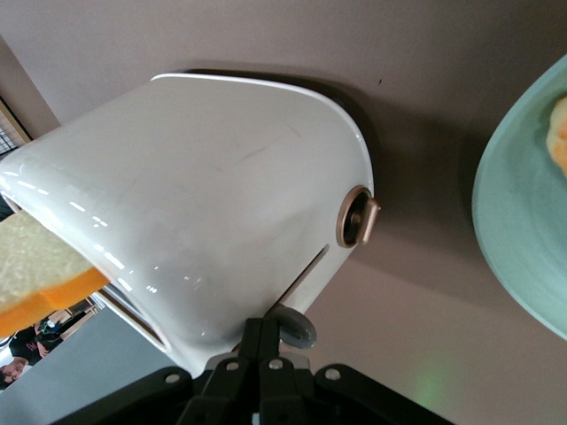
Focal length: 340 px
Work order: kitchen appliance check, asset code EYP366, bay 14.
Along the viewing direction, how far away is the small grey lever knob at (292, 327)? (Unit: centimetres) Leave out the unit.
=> 15.7
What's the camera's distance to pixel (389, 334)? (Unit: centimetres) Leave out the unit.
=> 35.5
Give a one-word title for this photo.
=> Toaster
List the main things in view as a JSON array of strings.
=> ["white toaster", "slice of bread", "light green plate", "piece of food on the plate", "black gripper", "person in the background"]
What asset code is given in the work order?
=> The asset code is EYP366.
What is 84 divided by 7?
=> It is 12.
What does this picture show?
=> A black gripper is at the lever of a shiny white toaster with a slice of bread at its top, beside a light green plate with a piece of food on it.
